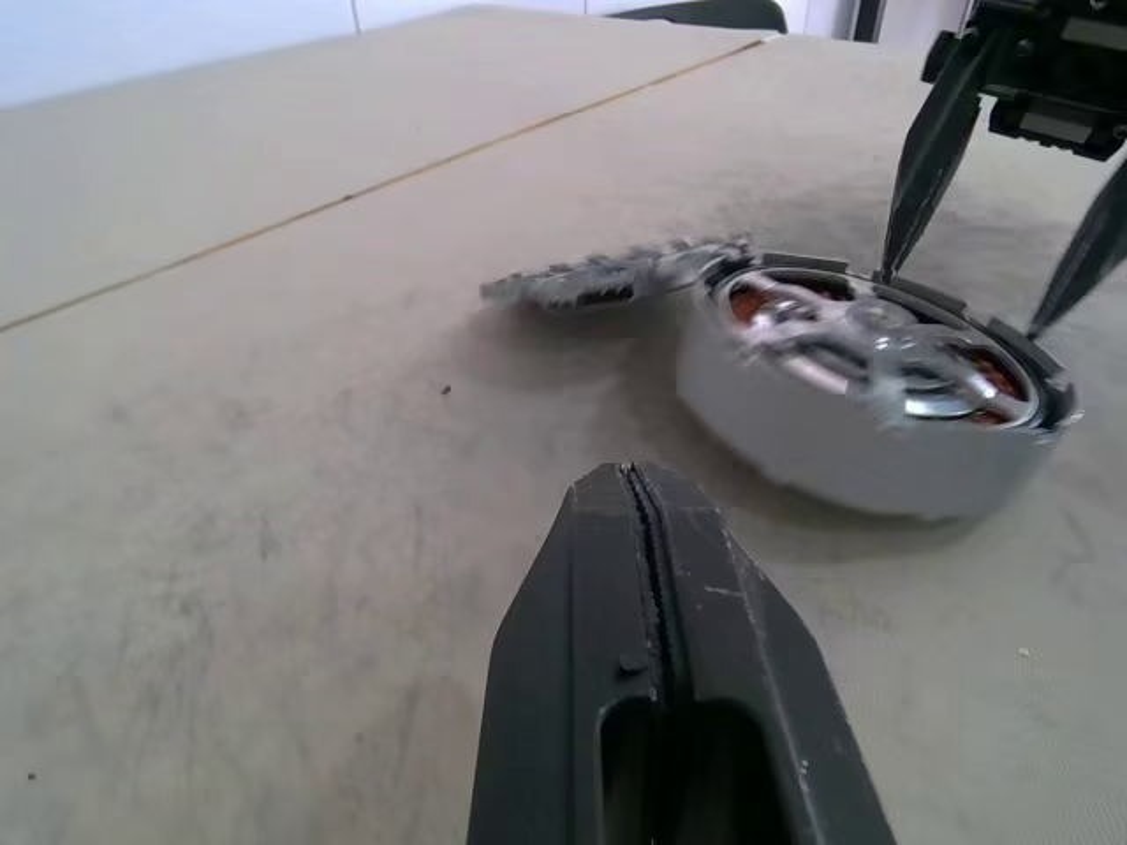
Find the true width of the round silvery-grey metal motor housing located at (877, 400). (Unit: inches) About 3.3in.
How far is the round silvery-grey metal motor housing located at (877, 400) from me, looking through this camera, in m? Roughly 0.137m from the viewpoint.
